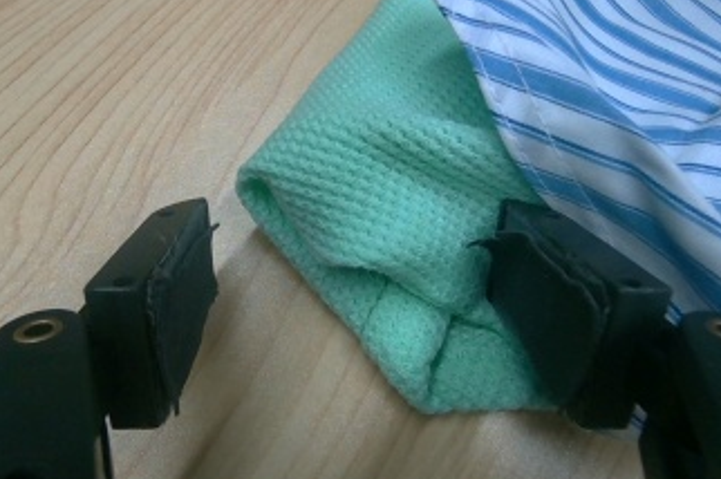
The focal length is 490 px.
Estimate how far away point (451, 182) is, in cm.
8.7
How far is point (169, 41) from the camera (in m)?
0.138
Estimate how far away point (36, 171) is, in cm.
11.8
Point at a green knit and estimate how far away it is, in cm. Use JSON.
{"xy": [381, 200], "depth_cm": 8.6}
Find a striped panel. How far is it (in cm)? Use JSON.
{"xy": [652, 110], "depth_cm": 11.0}
